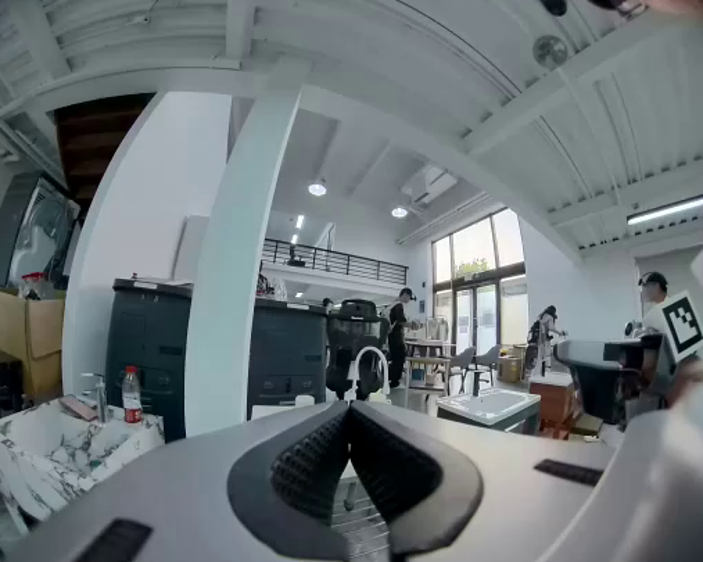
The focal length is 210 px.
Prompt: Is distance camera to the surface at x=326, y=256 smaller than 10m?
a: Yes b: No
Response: a

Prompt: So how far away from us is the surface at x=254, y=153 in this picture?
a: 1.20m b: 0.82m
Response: b

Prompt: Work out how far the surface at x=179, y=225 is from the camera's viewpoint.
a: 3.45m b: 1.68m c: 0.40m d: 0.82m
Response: b

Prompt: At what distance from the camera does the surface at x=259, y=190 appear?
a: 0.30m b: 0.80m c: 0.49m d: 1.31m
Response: b

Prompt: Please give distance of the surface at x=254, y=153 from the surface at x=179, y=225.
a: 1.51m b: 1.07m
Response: a

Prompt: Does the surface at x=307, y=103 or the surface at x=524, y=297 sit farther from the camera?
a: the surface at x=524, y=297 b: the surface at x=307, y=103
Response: a

